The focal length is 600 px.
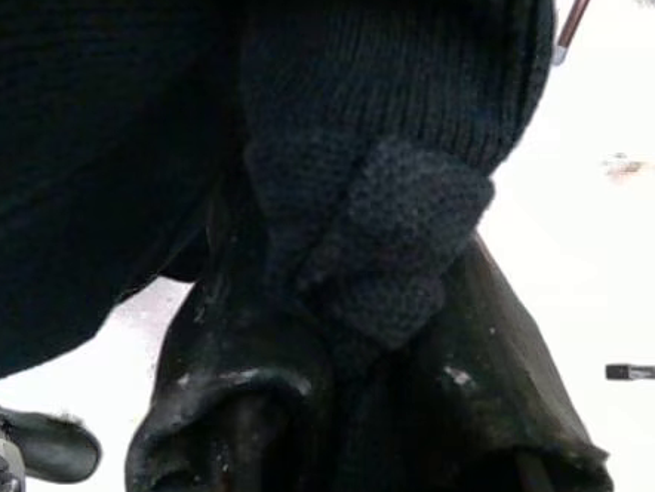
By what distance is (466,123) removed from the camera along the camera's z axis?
0.055 meters

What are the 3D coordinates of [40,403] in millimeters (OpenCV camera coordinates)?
(-332, 183, 686)

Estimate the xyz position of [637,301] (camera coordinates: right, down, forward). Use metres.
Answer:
(0.456, 0.082, 0.882)

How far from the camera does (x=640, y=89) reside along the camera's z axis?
3.170 feet

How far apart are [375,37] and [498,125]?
14mm

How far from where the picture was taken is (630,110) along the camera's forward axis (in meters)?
0.952

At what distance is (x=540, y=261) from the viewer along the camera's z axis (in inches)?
34.07

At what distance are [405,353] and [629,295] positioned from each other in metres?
0.932

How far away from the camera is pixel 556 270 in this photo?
86.7 cm

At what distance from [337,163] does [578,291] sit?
0.893m

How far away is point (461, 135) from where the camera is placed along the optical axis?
2.17 inches

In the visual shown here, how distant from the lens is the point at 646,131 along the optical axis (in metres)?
0.950

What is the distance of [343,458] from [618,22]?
1.109m

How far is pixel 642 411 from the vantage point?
0.846m

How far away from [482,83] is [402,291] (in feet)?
0.067

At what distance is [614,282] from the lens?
2.890 ft

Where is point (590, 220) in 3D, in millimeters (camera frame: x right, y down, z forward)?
(391, -38, 896)
